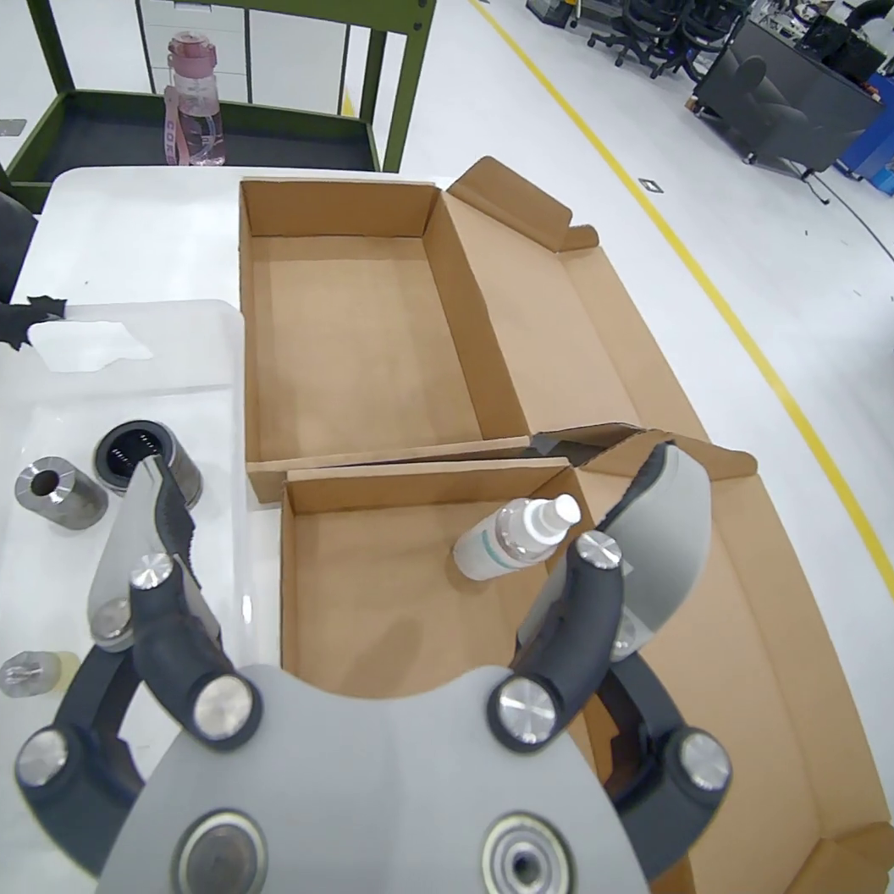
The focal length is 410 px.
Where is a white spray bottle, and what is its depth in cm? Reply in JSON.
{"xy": [516, 538], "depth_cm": 23.2}
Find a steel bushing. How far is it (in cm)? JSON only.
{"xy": [60, 489], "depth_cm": 25.6}
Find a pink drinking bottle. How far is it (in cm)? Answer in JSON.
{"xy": [190, 100], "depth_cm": 68.9}
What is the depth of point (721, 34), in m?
2.484
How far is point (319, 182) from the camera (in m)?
0.412
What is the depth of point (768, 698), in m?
0.304
